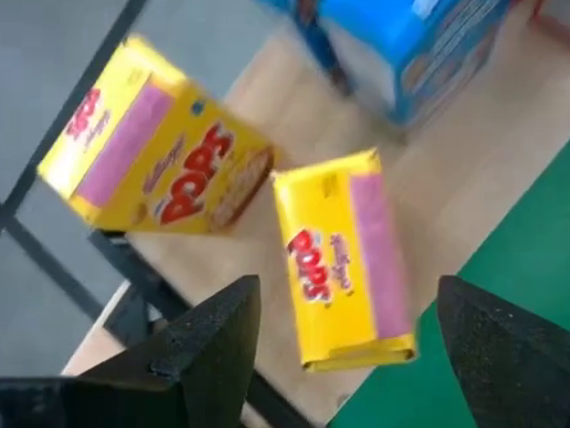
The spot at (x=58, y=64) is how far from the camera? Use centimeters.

It's 156.3 centimeters away.

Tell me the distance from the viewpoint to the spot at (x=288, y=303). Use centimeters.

Its depth is about 27.0 centimeters.

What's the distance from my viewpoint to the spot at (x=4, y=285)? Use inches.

The depth is 60.6 inches.

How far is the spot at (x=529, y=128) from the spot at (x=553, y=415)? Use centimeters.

Looks like 21.8 centimeters.

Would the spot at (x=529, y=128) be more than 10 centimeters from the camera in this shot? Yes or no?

Yes

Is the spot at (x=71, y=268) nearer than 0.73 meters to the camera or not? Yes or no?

No

